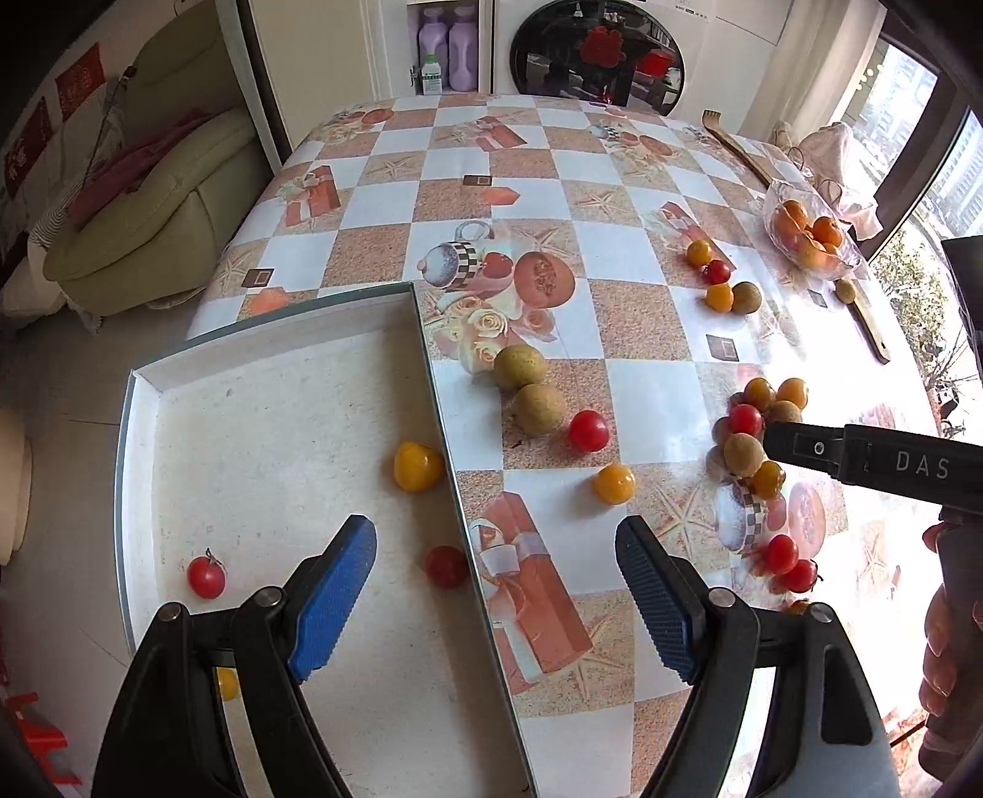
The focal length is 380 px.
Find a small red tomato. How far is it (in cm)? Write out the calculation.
Pixel: (588, 430)
Endpoints: (568, 430), (609, 430)
Span in pixels = 609 − 568 = 41 px
Physical span ≈ 2.1 cm
Depth = focal length × physical span / span in pixels = 380 × 2.1 / 41 = 19.5 cm
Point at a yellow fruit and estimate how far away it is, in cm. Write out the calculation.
Pixel: (418, 466)
Endpoints: (394, 461), (441, 476)
Span in pixels = √((441 − 394)² + (476 − 461)²) = 49 px
Physical span ≈ 2.3 cm
Depth = focal length × physical span / span in pixels = 380 × 2.3 / 49 = 17.8 cm
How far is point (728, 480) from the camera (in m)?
0.19
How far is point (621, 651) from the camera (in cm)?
15.9
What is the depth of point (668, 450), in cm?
20.0
